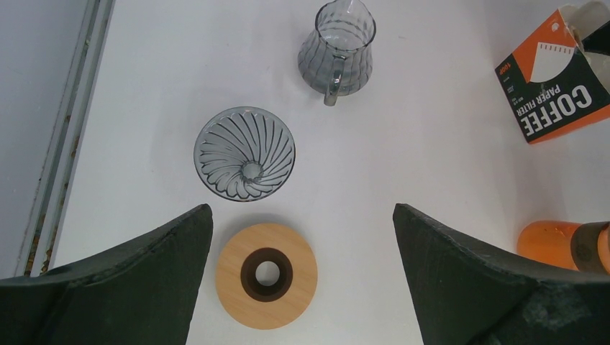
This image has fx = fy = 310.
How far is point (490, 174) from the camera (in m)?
0.445
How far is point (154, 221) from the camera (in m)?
0.390
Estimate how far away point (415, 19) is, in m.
0.505
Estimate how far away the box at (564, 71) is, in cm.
38.8
